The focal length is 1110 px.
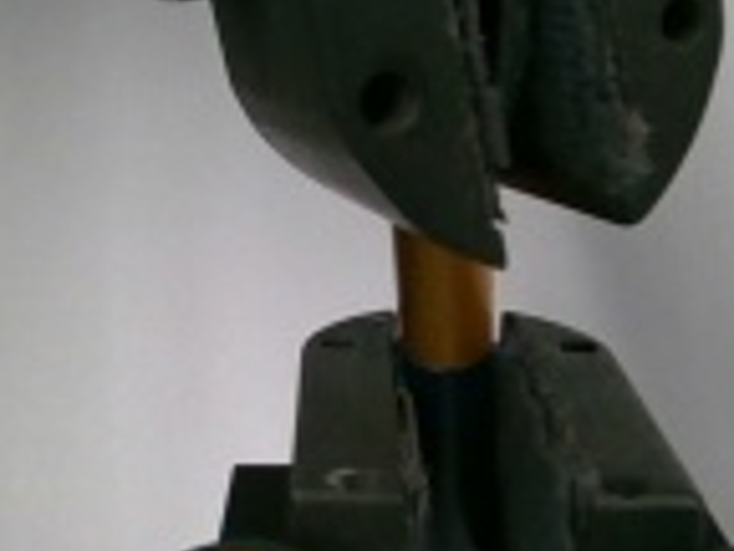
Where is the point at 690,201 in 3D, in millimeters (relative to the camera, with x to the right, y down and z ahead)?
(69, -16, 241)

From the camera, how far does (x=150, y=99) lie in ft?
0.830

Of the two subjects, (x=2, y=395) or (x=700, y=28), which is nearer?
(x=700, y=28)

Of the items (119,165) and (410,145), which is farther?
(119,165)

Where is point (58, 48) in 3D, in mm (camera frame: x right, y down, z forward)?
(-72, -53, 259)

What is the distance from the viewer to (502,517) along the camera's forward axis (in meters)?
0.092

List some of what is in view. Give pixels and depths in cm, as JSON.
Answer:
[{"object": "gold ferrule", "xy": [435, 298], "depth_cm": 9.3}]

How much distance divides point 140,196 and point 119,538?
0.247 feet

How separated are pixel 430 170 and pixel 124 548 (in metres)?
0.137

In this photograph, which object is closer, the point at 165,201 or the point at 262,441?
the point at 262,441

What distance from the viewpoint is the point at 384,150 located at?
3.54 inches

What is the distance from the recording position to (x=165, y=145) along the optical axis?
24.7 centimetres

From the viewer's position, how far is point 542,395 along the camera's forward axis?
85mm

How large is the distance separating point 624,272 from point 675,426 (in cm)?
3.4

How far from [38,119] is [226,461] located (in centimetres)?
9.3

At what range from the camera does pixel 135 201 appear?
241 millimetres

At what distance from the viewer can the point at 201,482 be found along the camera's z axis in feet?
0.697

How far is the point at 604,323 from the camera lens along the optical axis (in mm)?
228
